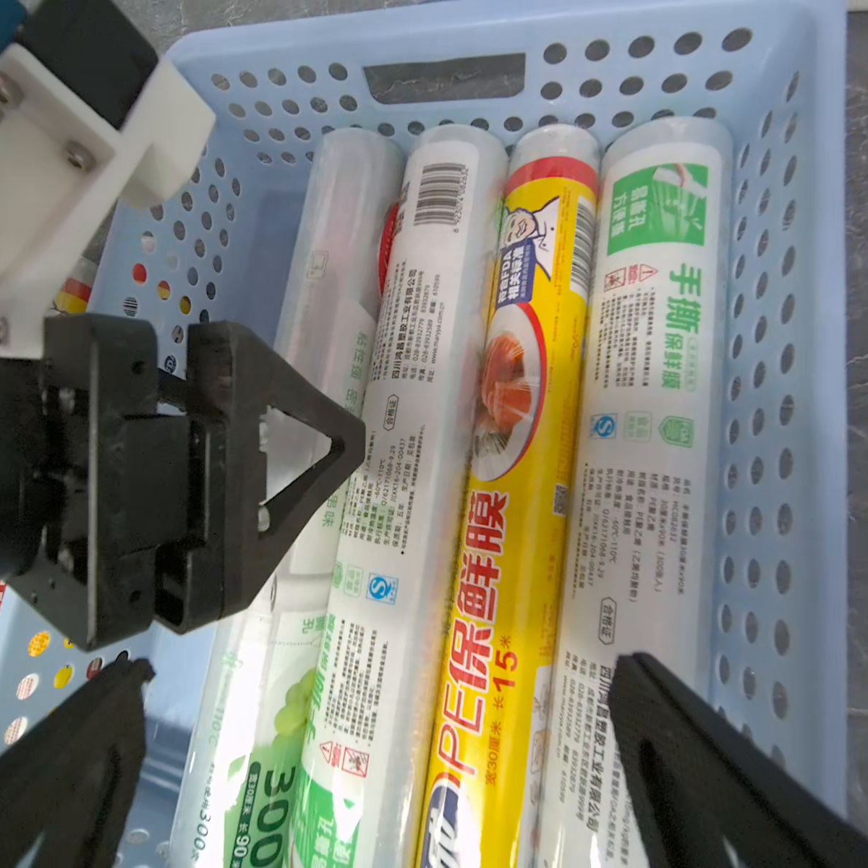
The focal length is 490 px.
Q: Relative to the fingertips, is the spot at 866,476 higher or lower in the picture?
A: In the picture, the spot at 866,476 appears higher than the fingertips.
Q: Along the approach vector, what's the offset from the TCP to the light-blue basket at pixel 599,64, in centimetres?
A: 16 centimetres.
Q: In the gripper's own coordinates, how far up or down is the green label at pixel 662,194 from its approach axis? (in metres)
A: Shift 0.08 metres up.
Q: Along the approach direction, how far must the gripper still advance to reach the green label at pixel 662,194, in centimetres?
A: Around 14 centimetres forward.
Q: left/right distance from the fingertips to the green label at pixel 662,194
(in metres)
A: 0.11 metres right.
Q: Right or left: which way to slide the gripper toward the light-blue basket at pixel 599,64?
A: Right!
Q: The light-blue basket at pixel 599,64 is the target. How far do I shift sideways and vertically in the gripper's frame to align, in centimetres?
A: Shift 9 centimetres right and 12 centimetres up.
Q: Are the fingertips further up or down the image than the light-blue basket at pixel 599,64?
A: The fingertips are further down in the image.
